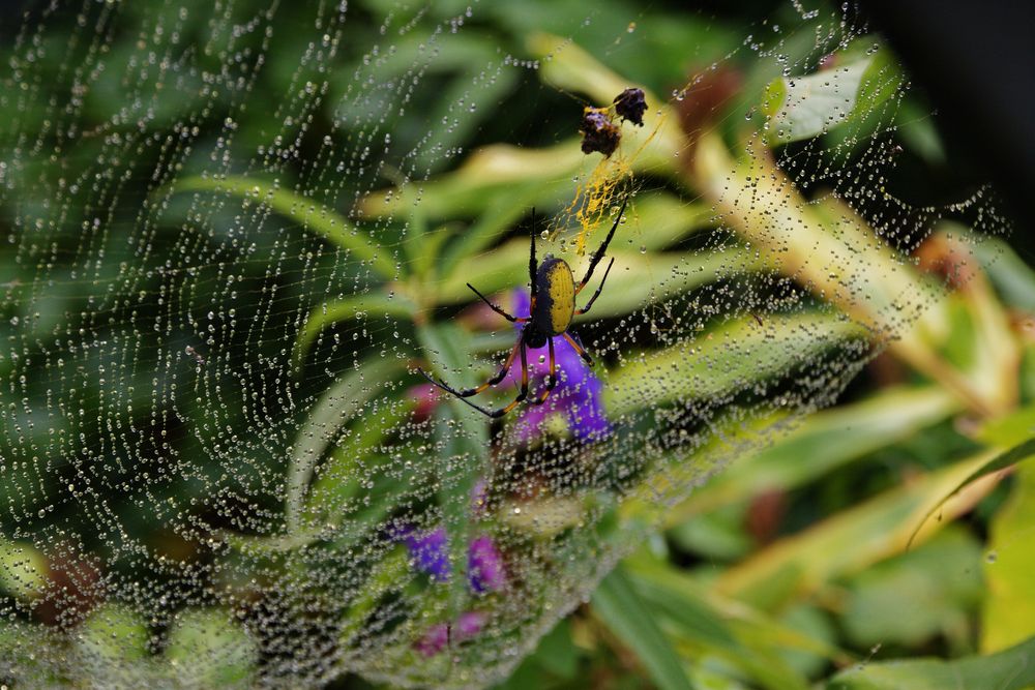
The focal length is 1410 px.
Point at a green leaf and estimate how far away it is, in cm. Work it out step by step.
Pixel: (456, 453)
Edges: (448, 325), (463, 608)
Size in the image = √((463 - 448)² + (608 - 325)²) = 283 px
True size ≈ 9.8 cm
Distance = focal length · true size / size in the image = 1410 · 9.8 / 283 = 48.8 cm
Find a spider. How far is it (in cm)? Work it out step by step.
Pixel: (541, 321)
Edges: (479, 410), (626, 197)
Size in the image = √((626 - 479)² + (410 - 197)²) = 259 px
True size ≈ 7.4 cm
Distance = focal length · true size / size in the image = 1410 · 7.4 / 259 = 40.3 cm
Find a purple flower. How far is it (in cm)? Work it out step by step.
Pixel: (566, 391)
Edges: (514, 291), (587, 440)
Size in the image = √((587 - 514)² + (440 - 291)²) = 166 px
True size ≈ 5.7 cm
Distance = focal length · true size / size in the image = 1410 · 5.7 / 166 = 48.4 cm
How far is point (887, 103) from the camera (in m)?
0.398
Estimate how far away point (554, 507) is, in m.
0.535
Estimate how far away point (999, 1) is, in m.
0.247
